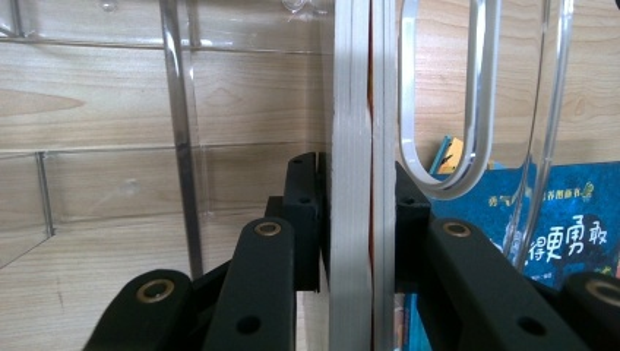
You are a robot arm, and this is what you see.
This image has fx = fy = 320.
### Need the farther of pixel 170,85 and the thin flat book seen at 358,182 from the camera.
pixel 170,85

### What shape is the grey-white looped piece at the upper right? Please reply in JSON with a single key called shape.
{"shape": "elongated loop with a rounded end"}

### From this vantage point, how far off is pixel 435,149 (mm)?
roughly 242 mm

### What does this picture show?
A black two-fingered gripper is holding what look like thin books on edge, above a light wooden surface with clear plastic pieces and a blue book with Chinese writing.

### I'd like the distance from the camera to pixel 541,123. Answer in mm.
roughly 269 mm

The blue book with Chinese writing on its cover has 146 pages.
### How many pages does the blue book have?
The blue book has 146 pages.

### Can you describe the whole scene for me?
Two black gripper fingers come up from the bottom and close around pale, thin, upright items that look like books seen edge-on. Clear plastic panels stand on both sides against light wood grain. On the right there is a grey-white looped piece and a blue cover with white Chinese characters.

